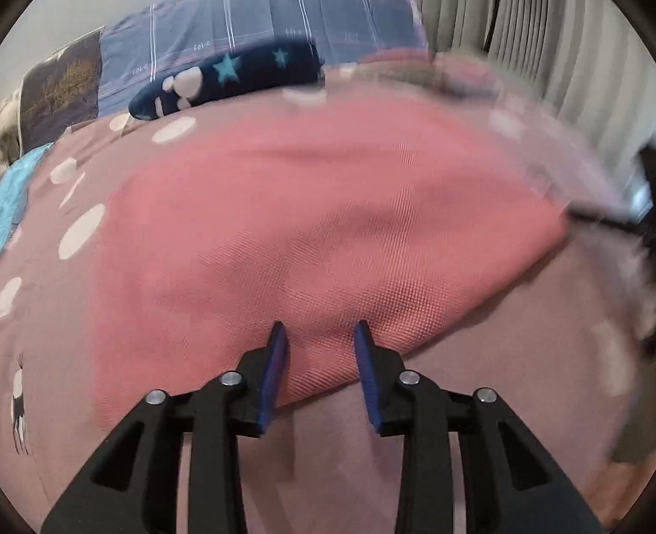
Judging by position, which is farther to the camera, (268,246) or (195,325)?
(268,246)

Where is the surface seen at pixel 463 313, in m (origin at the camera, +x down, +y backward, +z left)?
(0.024, -0.122, -0.070)

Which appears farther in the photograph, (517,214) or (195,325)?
(517,214)

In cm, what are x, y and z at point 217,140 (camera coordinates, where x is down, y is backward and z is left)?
(-13.0, -23.0, 11.4)

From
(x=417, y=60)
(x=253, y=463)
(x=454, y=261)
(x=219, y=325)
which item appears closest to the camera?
(x=253, y=463)

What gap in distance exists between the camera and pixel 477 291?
0.410ft

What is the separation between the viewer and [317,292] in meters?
0.123

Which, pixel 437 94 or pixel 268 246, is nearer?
pixel 268 246

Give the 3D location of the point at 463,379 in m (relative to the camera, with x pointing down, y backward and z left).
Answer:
(0.054, -0.105, -0.065)

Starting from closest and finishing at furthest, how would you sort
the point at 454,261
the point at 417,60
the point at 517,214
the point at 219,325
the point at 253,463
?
the point at 253,463, the point at 219,325, the point at 454,261, the point at 517,214, the point at 417,60

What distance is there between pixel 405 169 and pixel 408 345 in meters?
0.128

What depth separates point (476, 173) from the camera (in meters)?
0.186

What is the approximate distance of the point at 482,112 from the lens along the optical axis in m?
0.320

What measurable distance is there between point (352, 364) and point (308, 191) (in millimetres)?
109

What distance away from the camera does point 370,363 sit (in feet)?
0.289

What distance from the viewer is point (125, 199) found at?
0.174 meters

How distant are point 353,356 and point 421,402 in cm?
4.8

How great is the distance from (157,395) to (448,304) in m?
0.129

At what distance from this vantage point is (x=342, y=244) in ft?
0.460

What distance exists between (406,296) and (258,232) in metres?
0.086

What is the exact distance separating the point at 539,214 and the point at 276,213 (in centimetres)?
21.4

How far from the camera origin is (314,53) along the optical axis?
32.1 cm

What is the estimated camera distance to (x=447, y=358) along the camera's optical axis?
11.2 cm
